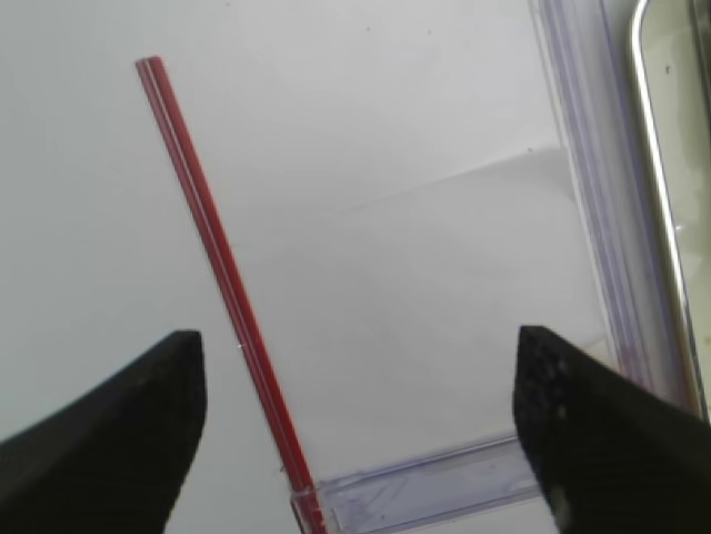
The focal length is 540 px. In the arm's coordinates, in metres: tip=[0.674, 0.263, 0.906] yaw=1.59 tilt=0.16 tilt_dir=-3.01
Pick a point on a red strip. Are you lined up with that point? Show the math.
Red strip: at (229, 275)
Spot straight below the gripper: (360, 244)
Error right in the picture: about -0.060 m
Error up in the picture: about -0.015 m
Picture right, in the arm's axes = (cos(yaw), sin(yaw)) = (cos(1.59), sin(1.59)) = (-0.019, 1.000)
Picture up, in the arm's axes = (-sin(yaw), cos(yaw)) = (-1.000, -0.019)
Move = error right * picture right + error up * picture up = -0.060 * (-0.019, 1.000) + (-0.015) * (-1.000, -0.019) = (0.016, -0.060) m
Goal = tip + move = (0.674, 0.263) + (0.016, -0.060) = (0.690, 0.203) m
Length of the move = sqrt(0.016^2 + (-0.060)^2) = 0.062 m
Lined up (within 0.02 m)? 0.062 >= 0.02, so no
